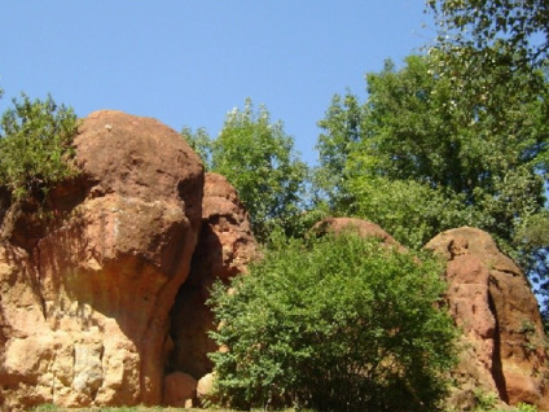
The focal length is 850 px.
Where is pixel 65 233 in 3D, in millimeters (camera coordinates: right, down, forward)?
(-4722, 632, 18919)

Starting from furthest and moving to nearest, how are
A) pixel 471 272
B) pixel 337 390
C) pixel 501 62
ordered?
pixel 471 272 → pixel 337 390 → pixel 501 62

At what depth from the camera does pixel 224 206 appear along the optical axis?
22.6 meters

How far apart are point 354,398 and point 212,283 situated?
4984 millimetres

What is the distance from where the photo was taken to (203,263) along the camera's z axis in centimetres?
2187

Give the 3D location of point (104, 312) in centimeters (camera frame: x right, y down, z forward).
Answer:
(-379, 238, 1871)

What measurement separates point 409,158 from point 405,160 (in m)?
0.20

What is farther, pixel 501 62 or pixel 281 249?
pixel 281 249

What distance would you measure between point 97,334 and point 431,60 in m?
9.13

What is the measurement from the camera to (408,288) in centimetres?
1852

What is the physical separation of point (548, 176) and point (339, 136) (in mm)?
9419

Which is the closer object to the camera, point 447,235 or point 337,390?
point 337,390

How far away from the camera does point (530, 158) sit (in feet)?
110

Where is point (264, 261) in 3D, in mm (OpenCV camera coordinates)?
(-237, 1328, 20507)

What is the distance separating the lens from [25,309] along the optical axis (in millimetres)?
18743

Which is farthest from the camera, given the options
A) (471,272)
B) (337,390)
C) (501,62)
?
(471,272)

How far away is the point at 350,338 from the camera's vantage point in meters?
18.2

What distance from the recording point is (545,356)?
75.0ft

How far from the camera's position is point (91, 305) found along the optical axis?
18.7m

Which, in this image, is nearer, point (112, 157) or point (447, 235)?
point (112, 157)

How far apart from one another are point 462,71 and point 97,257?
28.1 feet

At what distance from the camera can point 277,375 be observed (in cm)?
1789

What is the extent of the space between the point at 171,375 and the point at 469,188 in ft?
57.5
